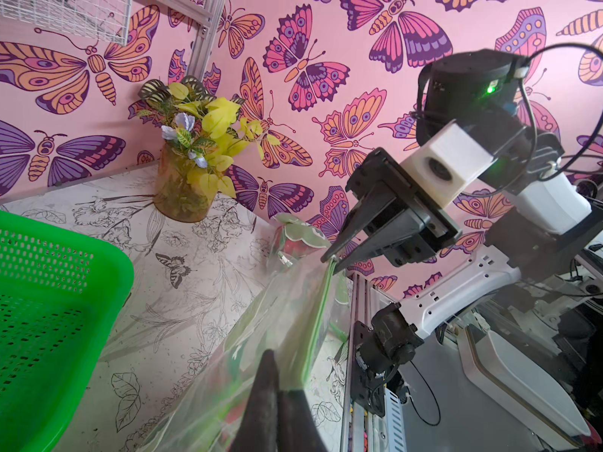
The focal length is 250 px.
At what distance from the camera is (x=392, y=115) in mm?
675

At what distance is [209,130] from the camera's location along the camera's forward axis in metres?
0.534

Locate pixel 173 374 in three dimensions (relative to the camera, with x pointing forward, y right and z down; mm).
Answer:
(367, -193, 208)

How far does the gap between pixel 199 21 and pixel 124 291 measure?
26.15 inches

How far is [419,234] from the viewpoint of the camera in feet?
0.806

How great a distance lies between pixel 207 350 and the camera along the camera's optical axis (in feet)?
1.382

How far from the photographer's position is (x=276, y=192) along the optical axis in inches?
32.61

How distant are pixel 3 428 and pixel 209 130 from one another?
0.504 meters

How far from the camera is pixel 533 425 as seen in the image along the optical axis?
0.716 meters

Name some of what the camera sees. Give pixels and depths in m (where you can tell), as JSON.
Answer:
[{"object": "tabletop", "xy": [183, 251], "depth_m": 0.551}, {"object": "zip-top bag", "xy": [254, 320]}]

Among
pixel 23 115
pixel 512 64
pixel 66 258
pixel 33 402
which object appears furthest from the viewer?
pixel 23 115

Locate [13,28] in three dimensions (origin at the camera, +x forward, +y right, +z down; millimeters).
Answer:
(340, -438, -282)

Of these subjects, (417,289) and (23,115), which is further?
(417,289)

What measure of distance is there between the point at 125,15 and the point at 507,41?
80.2cm

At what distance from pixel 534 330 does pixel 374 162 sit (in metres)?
1.429

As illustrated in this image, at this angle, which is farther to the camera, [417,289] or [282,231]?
[417,289]

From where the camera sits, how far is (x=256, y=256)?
671mm

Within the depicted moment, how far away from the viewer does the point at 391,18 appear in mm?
607
